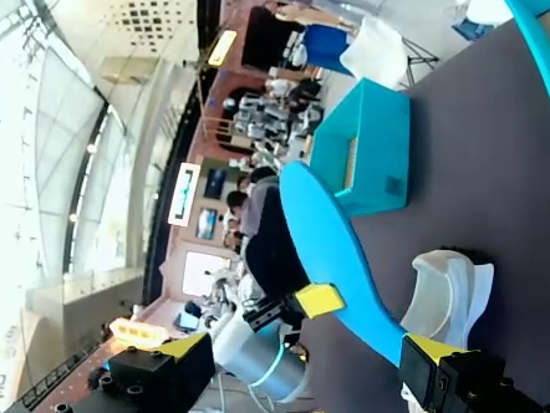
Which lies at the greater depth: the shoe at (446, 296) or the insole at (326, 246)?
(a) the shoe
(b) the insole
a

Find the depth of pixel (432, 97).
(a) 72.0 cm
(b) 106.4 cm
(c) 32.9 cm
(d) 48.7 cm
d

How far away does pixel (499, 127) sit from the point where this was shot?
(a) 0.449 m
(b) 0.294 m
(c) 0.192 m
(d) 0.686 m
b

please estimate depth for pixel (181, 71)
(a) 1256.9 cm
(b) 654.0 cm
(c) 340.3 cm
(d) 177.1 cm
b

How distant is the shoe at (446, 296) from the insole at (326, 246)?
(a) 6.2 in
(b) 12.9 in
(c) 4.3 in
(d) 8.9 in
d

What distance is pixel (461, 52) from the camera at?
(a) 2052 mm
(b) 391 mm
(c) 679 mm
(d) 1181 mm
b

